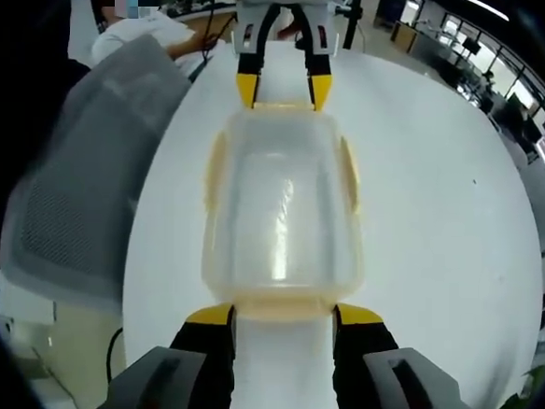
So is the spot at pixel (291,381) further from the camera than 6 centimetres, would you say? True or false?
True.

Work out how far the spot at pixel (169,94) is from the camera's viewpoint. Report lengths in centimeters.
Approximately 30 centimetres.

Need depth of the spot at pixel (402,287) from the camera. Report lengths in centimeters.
Approximately 18 centimetres.

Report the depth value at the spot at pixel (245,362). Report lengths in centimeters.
Approximately 15 centimetres.

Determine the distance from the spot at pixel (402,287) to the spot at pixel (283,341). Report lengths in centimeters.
Approximately 15 centimetres.

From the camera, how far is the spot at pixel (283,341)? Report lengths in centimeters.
Approximately 16 centimetres.

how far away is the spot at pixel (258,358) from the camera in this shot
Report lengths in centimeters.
Approximately 15 centimetres.

